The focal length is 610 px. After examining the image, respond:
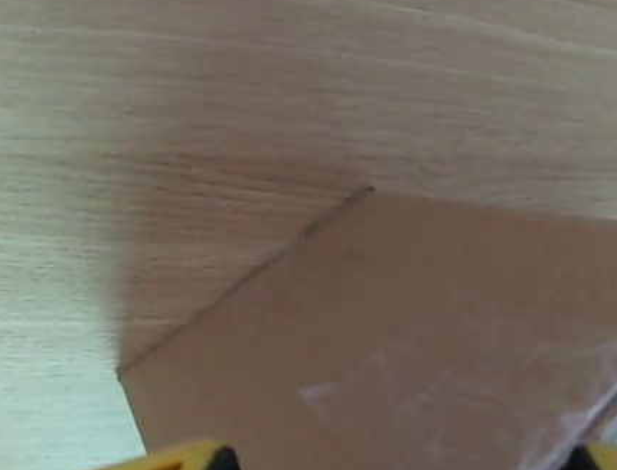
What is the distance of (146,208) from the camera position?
0.217m

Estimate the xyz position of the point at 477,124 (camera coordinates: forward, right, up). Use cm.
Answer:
(27.3, 7.9, 5.1)

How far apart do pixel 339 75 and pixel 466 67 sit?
66 mm

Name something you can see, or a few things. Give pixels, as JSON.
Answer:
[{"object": "express box", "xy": [418, 358]}]

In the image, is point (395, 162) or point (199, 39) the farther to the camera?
point (395, 162)

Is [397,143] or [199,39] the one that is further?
[397,143]

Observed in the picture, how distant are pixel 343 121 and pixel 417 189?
4.6 centimetres

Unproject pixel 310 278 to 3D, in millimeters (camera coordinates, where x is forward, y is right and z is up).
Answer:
(213, 1, -15)

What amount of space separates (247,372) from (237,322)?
34 millimetres

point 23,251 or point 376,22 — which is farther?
point 376,22

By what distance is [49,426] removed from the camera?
210mm

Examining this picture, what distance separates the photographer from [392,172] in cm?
25.8

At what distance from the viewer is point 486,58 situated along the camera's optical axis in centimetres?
27.0

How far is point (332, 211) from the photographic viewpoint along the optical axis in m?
0.248

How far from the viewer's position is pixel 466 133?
0.887 ft

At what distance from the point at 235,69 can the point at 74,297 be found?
0.345 feet

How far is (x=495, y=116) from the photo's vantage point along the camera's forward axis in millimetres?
277

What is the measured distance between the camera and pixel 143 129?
0.213 m
